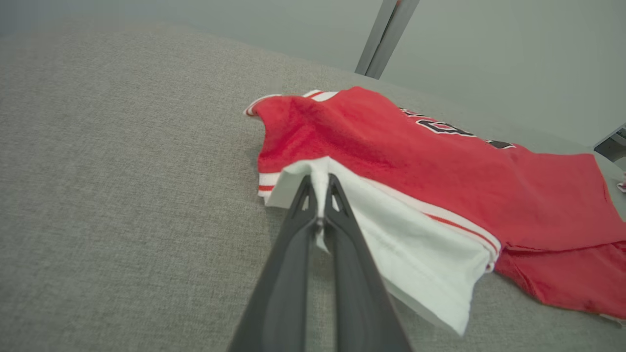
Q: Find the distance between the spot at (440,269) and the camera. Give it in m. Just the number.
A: 0.127
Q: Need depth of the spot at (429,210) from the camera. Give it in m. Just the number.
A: 0.155
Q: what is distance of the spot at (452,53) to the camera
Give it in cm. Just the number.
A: 61.4
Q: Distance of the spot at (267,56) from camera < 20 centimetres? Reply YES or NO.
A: NO
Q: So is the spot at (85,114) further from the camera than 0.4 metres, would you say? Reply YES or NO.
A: NO
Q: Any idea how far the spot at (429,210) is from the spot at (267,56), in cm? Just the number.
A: 27.4
